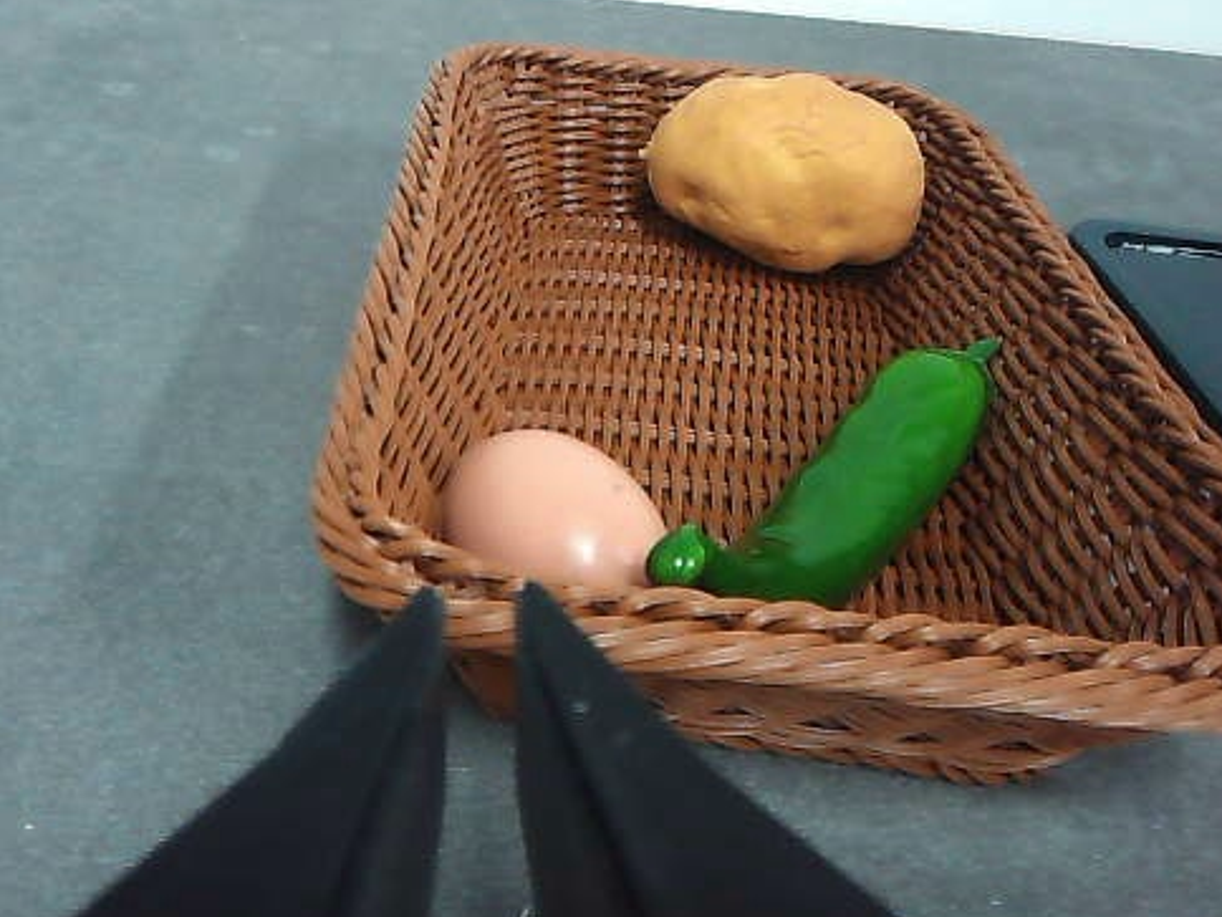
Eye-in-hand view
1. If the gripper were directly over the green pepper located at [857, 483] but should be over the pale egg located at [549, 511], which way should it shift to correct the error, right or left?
left
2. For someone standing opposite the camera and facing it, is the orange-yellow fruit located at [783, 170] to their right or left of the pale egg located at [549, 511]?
left
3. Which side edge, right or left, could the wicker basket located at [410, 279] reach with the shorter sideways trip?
left
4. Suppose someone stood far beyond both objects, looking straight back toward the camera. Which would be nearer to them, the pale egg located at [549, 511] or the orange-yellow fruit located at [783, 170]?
the orange-yellow fruit
